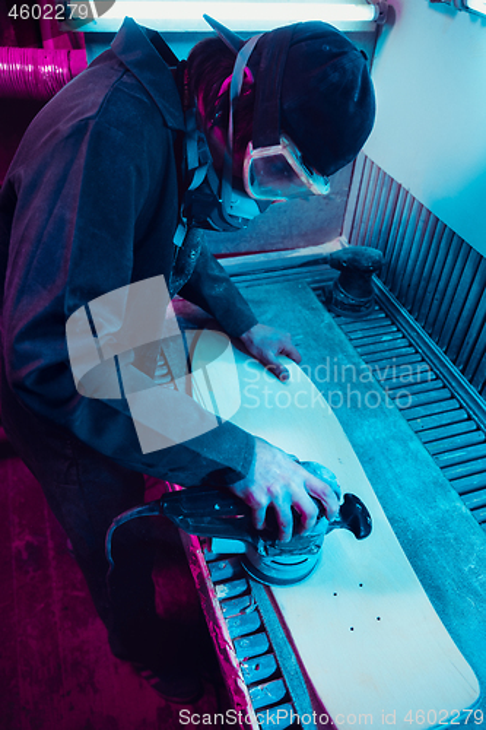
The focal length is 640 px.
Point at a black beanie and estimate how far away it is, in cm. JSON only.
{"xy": [324, 95], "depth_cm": 86.7}
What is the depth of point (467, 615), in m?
1.081
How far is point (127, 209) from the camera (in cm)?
89.5
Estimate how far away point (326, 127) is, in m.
0.890
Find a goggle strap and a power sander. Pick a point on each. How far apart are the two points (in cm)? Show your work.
Goggle strap: pixel (270, 88), depth ~ 87.8 cm
Power sander: pixel (241, 529), depth ~ 105.4 cm
Offset in the image plane ~ 65.0 cm
Depth offset = 105.4 - 87.8 = 17.6 cm
Distance = sqrt(offset in the image plane**2 + depth offset**2) = sqrt(65.0**2 + 17.6**2) = 67.3 cm
